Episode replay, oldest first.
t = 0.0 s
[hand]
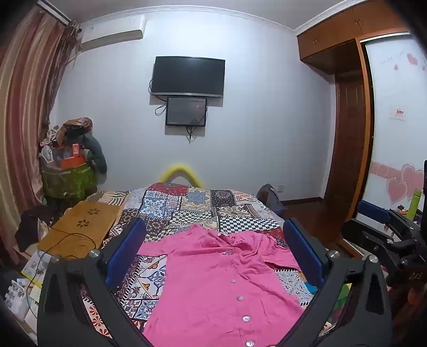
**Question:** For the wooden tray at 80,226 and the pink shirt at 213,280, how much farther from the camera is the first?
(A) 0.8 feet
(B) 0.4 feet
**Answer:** A

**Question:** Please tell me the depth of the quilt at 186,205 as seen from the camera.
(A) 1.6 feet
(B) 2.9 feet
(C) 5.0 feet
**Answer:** B

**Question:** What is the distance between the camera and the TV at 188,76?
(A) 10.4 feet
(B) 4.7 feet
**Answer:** B

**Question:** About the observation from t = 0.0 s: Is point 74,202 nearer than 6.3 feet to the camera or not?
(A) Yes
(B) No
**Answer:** A

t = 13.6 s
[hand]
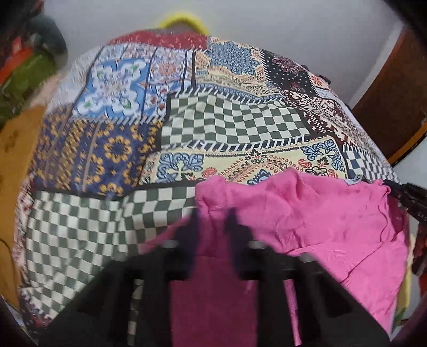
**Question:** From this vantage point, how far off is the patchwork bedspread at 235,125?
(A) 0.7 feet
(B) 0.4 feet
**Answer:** A

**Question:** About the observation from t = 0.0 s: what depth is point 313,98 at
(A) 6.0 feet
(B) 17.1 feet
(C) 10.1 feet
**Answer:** A

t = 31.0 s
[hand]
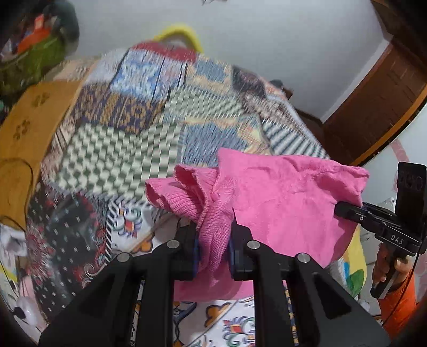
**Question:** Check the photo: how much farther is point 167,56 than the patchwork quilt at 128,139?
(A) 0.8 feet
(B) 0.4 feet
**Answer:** B

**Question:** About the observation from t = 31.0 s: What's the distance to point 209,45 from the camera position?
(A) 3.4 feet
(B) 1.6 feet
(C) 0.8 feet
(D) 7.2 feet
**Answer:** A

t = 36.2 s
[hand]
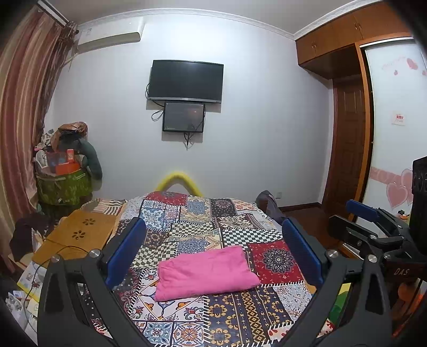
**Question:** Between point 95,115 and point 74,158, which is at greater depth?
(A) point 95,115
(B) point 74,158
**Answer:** A

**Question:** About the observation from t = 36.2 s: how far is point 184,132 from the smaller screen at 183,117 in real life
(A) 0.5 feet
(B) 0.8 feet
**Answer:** A

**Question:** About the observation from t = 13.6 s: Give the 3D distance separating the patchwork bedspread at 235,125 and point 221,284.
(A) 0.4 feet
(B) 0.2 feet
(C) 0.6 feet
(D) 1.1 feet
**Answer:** C

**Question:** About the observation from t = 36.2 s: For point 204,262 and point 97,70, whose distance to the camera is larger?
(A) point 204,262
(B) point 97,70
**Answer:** B

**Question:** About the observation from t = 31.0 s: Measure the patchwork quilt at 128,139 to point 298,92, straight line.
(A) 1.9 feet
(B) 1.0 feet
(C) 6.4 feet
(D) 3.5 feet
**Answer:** C

